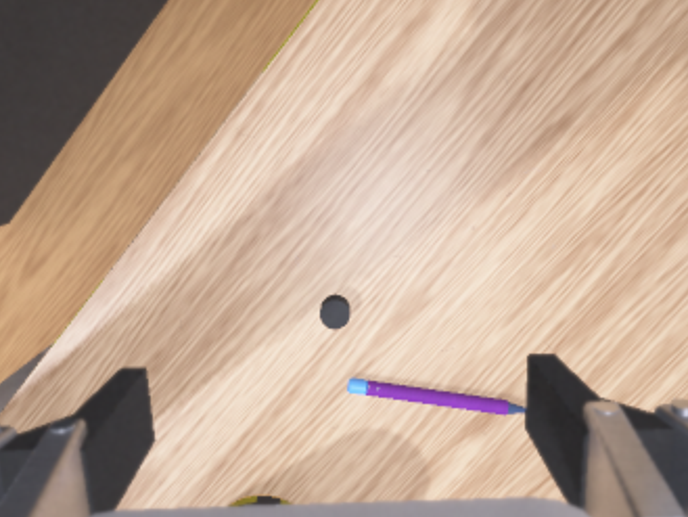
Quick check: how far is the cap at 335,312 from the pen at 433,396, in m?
About 0.077 m.

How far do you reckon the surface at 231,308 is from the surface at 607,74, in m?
It's about 0.242 m.

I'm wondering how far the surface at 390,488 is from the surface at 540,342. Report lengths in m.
Around 0.129 m, point to point.

